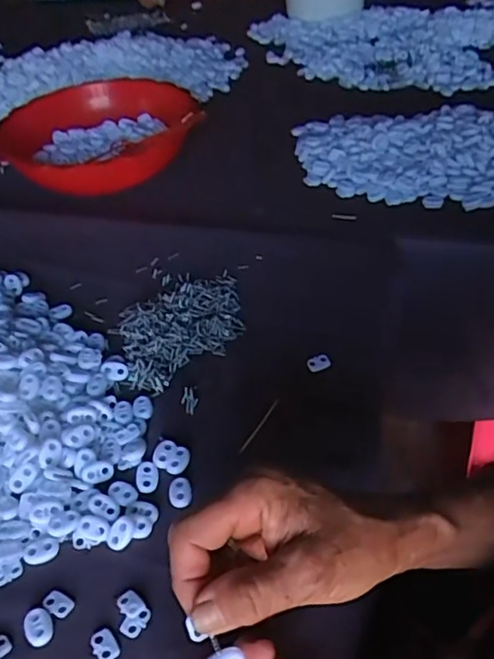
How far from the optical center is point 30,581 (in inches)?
14.59

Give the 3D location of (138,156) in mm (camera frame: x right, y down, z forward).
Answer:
(-118, -186, 667)

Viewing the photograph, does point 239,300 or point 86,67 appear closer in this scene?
point 239,300

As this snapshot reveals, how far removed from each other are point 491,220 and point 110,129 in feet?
1.640

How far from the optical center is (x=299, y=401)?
473mm

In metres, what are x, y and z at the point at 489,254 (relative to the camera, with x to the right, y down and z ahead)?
(0.238, -0.073, 0.593)

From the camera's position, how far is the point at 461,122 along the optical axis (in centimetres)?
73.3

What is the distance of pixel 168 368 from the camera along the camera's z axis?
1.628 feet

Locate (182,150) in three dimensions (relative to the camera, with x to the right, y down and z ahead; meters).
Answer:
(-0.070, -0.193, 0.669)

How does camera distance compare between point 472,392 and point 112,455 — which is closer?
point 112,455

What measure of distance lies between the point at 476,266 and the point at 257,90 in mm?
606

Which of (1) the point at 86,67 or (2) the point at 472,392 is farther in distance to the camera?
(1) the point at 86,67

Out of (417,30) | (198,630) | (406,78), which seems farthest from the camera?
(417,30)

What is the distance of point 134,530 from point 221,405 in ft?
0.406

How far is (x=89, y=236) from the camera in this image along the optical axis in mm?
661

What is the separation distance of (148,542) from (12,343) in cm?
21.9

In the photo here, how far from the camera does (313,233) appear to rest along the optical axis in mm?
631

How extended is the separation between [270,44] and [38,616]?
1023mm

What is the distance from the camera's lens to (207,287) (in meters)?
0.570

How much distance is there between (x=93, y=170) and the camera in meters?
0.672

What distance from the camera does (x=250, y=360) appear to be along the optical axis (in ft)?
1.683

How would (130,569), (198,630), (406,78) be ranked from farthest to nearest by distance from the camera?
1. (406,78)
2. (130,569)
3. (198,630)

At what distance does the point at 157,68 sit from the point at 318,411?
27.92 inches
